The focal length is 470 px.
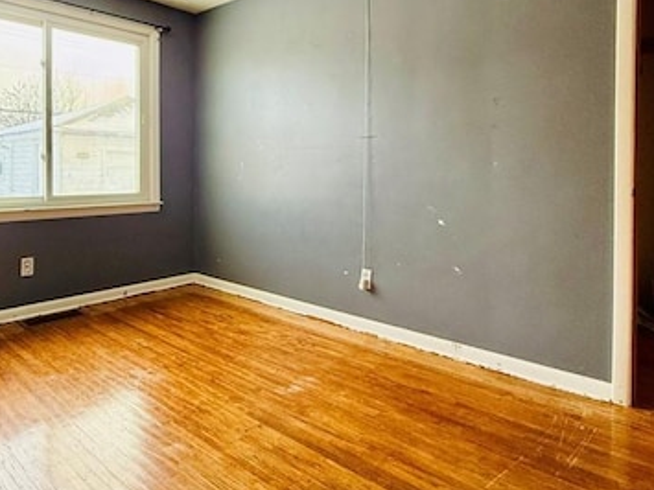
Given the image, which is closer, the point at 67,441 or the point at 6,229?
the point at 67,441

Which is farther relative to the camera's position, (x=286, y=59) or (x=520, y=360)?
(x=286, y=59)

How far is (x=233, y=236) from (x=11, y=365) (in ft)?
6.12

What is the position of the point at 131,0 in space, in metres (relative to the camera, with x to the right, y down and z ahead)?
(-1.62, -2.02, 3.49)

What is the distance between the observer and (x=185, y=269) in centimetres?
429

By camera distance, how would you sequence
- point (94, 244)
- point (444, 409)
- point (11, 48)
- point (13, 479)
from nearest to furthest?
point (13, 479) < point (444, 409) < point (11, 48) < point (94, 244)

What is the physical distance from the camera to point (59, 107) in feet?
10.6

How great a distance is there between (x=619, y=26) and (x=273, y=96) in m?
2.26

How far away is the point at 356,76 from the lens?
120 inches

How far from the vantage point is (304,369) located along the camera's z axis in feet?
8.64

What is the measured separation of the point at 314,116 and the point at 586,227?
185cm

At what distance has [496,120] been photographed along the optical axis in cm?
253

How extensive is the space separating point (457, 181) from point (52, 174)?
281 centimetres

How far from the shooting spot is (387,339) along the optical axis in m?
3.11

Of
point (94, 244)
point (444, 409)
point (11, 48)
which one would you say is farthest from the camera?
point (94, 244)

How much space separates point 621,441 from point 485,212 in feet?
3.71

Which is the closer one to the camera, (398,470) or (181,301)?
(398,470)

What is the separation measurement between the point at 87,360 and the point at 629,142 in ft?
9.64

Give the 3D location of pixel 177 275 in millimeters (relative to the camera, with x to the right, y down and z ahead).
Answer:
(-1370, 243, 4231)

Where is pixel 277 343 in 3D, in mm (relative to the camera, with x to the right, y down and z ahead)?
(-324, 575, 2990)

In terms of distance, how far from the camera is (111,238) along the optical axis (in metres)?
3.68

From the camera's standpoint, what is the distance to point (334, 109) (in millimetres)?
3204

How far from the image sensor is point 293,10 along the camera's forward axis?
10.8ft
